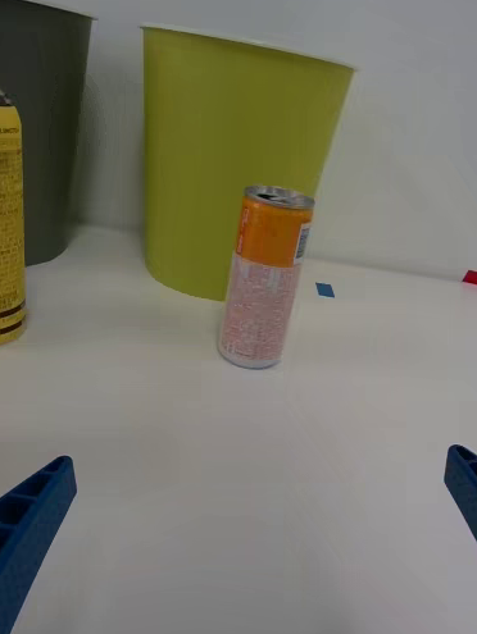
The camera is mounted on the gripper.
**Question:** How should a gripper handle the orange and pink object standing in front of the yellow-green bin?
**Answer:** It should be grasped gently around its sides and kept upright, as it could be crushed or may spill.

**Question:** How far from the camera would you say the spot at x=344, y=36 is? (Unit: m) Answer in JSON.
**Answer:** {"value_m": 0.538}

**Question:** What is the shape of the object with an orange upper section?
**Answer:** It is a slender cylinder.

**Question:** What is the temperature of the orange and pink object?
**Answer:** The photo cannot show this.

